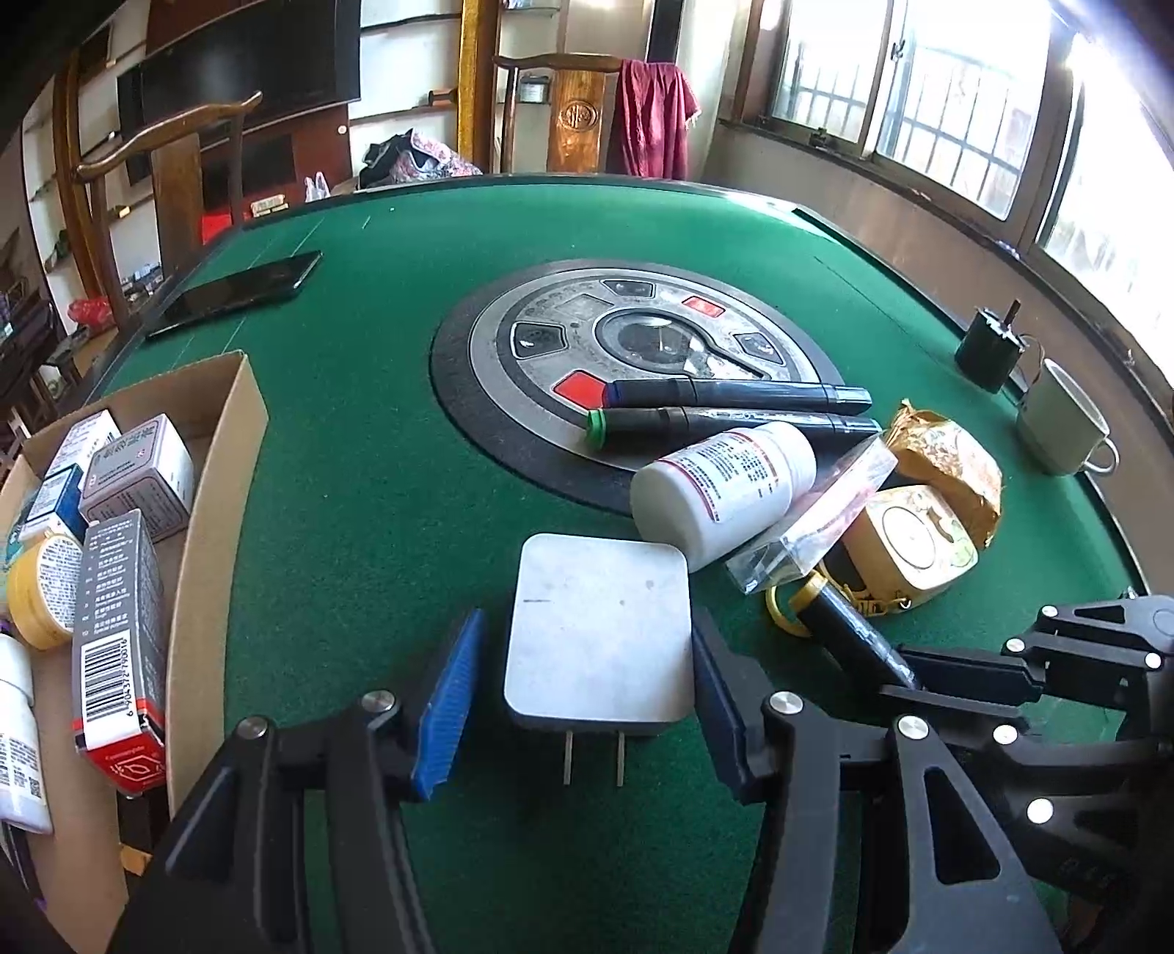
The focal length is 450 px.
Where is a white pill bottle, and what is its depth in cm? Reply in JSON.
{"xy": [719, 492], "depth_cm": 11.9}
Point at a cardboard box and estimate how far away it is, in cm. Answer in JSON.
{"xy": [213, 405], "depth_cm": 14.6}
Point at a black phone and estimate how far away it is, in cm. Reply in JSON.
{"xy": [271, 282], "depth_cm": 24.4}
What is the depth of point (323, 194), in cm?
120.5
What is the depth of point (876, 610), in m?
0.131
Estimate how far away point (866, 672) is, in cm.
10.8
